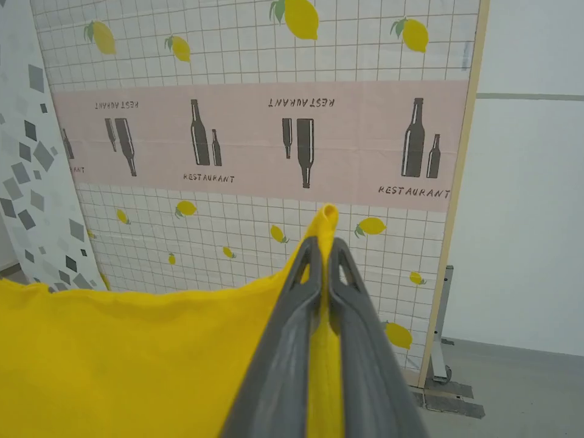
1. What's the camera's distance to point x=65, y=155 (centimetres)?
About 108.6 cm.
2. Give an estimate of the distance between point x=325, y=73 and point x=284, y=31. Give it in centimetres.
About 13.8 cm.
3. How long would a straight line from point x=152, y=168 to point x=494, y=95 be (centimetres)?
About 101.0 cm.
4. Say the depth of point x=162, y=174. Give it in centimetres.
About 97.5 cm.
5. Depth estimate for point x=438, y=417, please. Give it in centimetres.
About 84.4 cm.
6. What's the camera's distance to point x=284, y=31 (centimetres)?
About 71.3 cm.
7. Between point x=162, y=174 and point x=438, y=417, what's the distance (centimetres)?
About 111.3 cm.
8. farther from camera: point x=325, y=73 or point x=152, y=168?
Point x=152, y=168.
